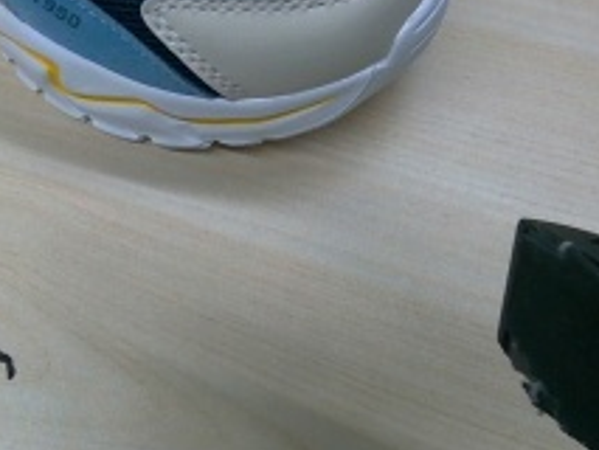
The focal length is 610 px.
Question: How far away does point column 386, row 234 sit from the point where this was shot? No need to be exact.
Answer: 16 cm

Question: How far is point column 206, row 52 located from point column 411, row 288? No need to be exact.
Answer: 8 cm

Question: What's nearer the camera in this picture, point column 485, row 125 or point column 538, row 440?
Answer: Point column 538, row 440

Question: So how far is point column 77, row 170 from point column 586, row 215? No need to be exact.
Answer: 13 cm

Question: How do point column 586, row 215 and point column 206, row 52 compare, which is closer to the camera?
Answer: Point column 206, row 52

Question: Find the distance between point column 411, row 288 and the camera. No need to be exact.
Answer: 16 cm

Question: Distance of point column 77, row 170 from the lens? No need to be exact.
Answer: 16 cm

